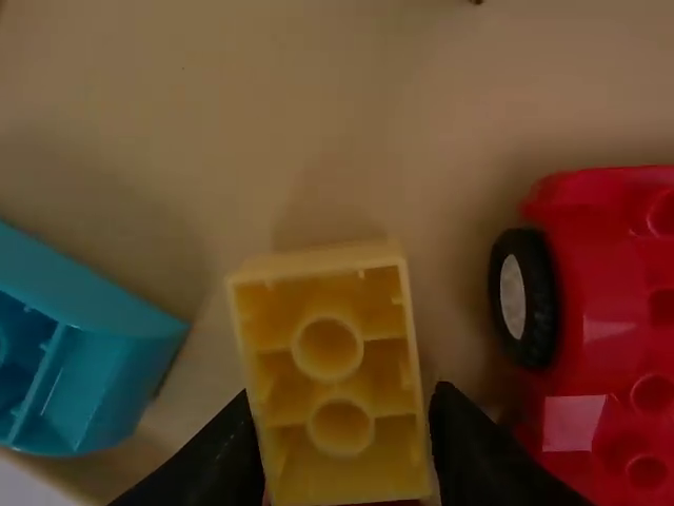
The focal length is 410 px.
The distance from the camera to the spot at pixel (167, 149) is 0.09 meters.
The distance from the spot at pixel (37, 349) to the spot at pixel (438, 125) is 0.10 meters.
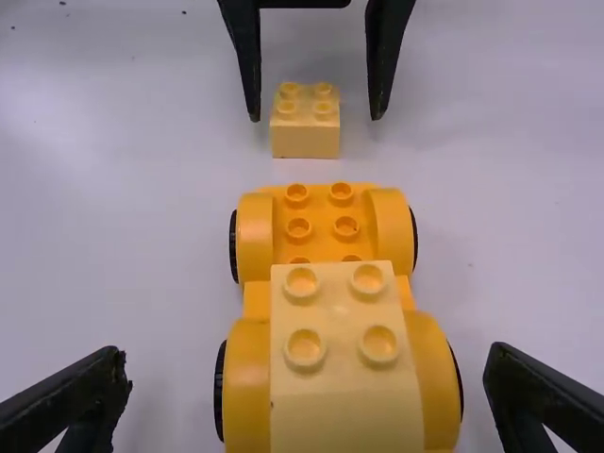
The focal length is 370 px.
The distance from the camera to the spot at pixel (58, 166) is 0.18 meters.
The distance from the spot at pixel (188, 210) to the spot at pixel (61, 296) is 0.06 meters.
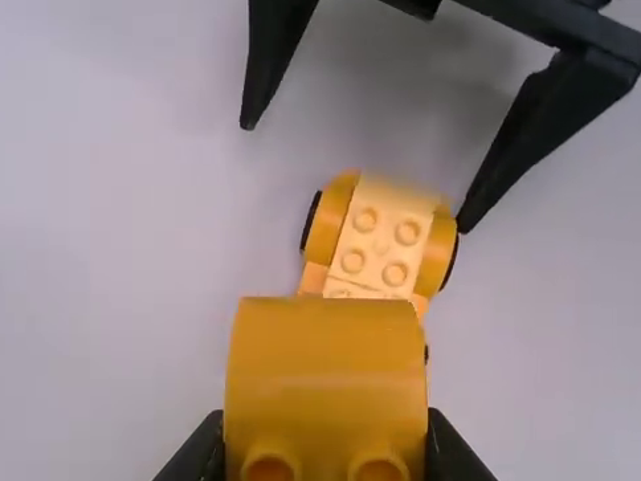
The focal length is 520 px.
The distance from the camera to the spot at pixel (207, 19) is 0.25 meters.
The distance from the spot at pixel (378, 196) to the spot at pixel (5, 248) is 0.17 meters.
